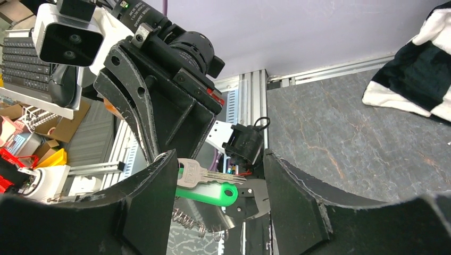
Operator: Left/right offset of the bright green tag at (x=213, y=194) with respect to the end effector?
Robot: Left by 0.2 in
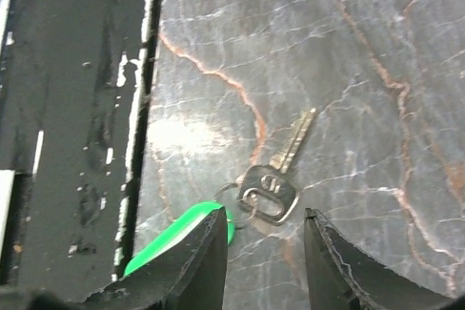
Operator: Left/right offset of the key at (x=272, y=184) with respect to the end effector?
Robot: Right by 0.1 in
